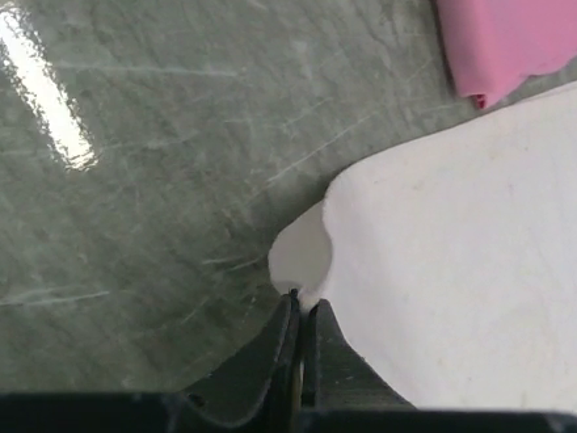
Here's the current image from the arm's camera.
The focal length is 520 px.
### Which is the closer of the two, point (358, 20) or point (513, 160)?
point (358, 20)

### Please give distance of point (54, 198) from point (446, 68).
26.4 cm

### is point (446, 68) nearer to camera compared to point (110, 96)
Write 1 for yes and 0 for no.
0

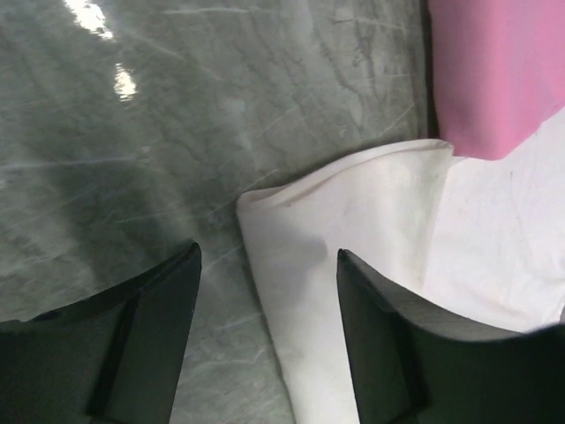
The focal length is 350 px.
### Which is the closer of the two, point (352, 12) or point (90, 90)?
point (90, 90)

### Please give distance of point (562, 303) from point (90, 90).
50.9 cm

### is point (562, 303) nearer to camera compared to point (255, 18)
Write 1 for yes and 0 for no.
0

